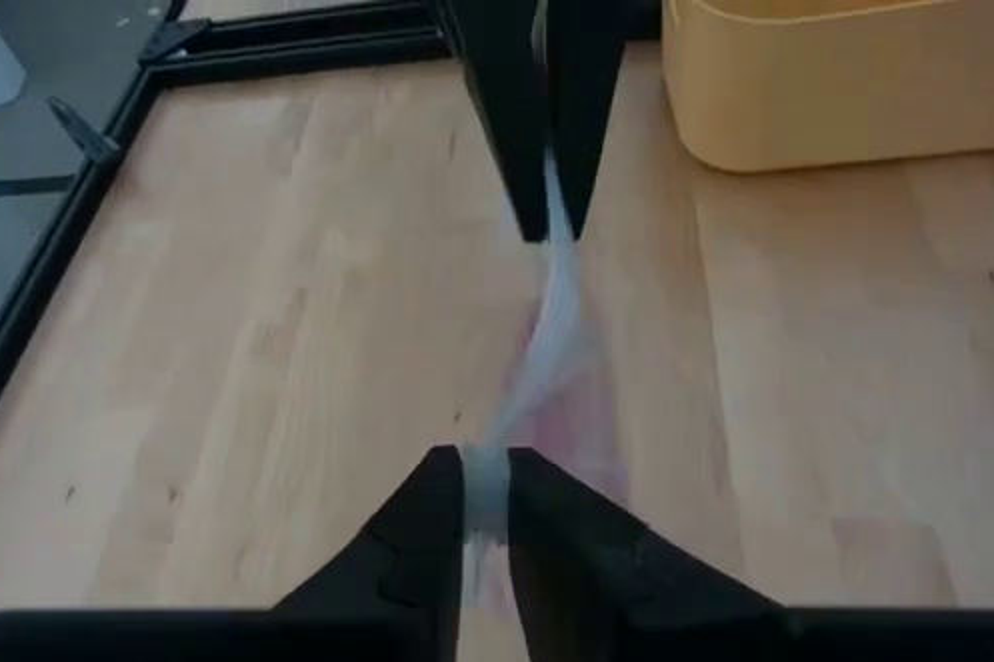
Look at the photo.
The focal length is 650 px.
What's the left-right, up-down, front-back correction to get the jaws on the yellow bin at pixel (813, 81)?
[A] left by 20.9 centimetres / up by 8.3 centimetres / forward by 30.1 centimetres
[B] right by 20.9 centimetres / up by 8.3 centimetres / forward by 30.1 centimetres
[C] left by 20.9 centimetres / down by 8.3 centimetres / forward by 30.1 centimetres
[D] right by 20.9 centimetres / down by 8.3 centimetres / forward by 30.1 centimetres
[B] right by 20.9 centimetres / up by 8.3 centimetres / forward by 30.1 centimetres
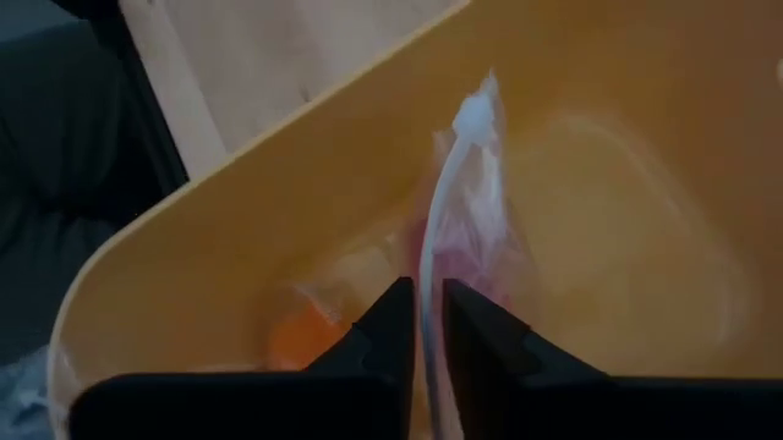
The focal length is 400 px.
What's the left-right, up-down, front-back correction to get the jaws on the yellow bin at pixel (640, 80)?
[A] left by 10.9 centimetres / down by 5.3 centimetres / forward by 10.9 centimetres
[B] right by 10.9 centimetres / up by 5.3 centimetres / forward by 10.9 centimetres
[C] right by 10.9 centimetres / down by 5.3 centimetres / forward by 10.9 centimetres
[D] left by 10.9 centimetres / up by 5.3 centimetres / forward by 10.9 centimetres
[B] right by 10.9 centimetres / up by 5.3 centimetres / forward by 10.9 centimetres
